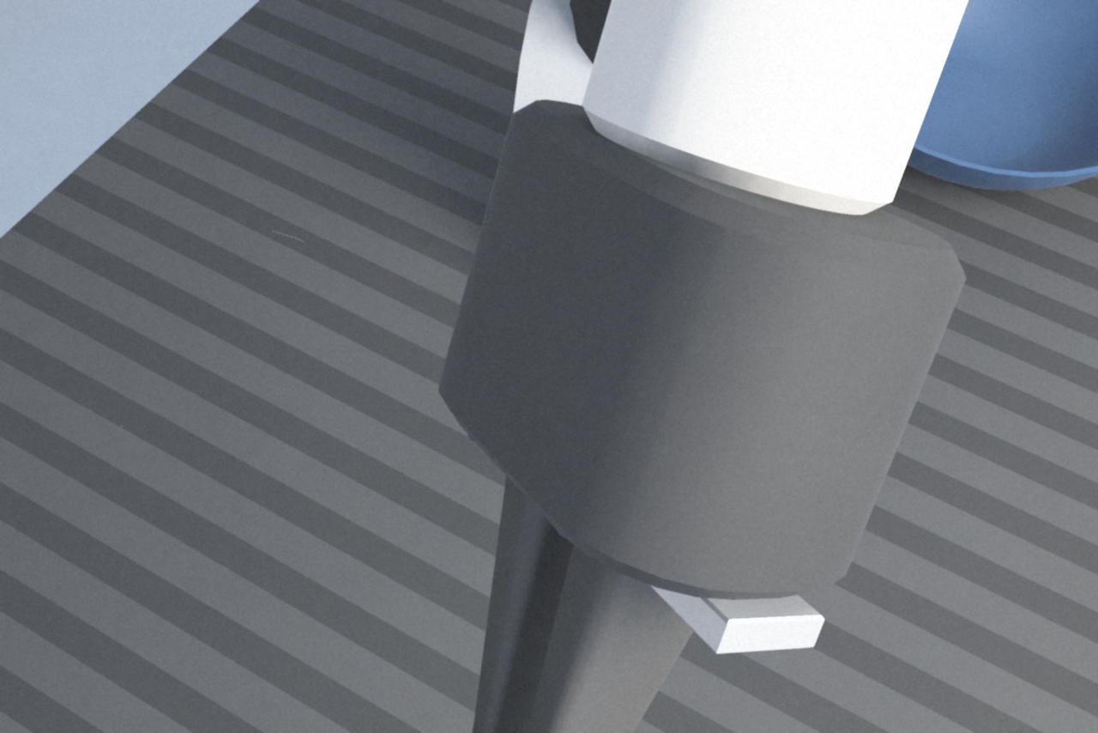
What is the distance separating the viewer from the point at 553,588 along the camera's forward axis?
22.7 centimetres

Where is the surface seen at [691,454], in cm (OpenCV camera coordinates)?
(2.0, 1.2, 17.1)

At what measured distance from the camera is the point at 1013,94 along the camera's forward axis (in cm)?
63.9

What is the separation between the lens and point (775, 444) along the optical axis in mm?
170

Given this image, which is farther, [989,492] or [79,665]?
[989,492]

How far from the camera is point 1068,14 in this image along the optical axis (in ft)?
2.10

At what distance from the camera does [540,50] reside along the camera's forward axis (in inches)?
18.31

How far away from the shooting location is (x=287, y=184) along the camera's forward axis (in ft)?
1.95

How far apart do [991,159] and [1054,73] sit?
0.07 metres

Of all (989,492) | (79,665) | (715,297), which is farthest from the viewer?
(989,492)

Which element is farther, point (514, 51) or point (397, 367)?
point (514, 51)

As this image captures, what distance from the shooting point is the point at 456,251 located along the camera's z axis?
57.4 cm

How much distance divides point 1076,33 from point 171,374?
49.3 cm

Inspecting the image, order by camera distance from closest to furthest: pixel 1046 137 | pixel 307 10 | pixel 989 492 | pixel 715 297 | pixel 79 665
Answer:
pixel 715 297, pixel 79 665, pixel 989 492, pixel 1046 137, pixel 307 10

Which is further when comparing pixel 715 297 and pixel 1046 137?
pixel 1046 137

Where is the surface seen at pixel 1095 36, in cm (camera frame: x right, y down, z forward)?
(28.7, -17.3, 63.3)

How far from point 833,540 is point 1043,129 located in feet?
1.68

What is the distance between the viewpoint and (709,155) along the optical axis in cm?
17.4

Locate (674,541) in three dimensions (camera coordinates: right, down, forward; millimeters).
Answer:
(18, 25, 174)

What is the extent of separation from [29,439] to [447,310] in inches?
7.39

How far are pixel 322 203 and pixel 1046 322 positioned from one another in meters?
0.35

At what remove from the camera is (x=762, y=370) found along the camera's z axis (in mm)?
166

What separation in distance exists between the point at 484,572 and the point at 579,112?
300 millimetres
